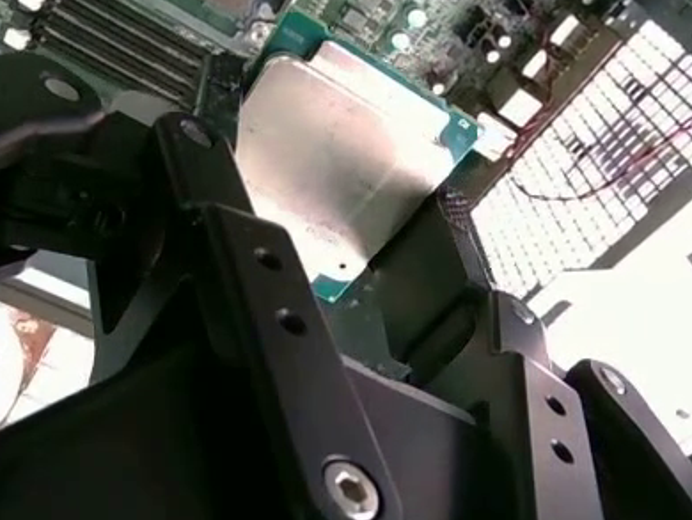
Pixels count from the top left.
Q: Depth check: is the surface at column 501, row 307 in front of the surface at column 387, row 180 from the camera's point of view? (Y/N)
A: Y
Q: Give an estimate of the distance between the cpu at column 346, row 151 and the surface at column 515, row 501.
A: Approx. 8.7 cm
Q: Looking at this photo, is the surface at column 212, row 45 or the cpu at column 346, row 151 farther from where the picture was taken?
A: The surface at column 212, row 45
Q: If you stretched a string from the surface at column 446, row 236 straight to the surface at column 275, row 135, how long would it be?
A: Approx. 4.2 cm
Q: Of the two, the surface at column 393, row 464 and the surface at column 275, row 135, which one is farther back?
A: The surface at column 275, row 135
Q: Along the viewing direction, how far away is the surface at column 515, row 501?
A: Approx. 8.6 cm
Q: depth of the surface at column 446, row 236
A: Approx. 15.3 cm
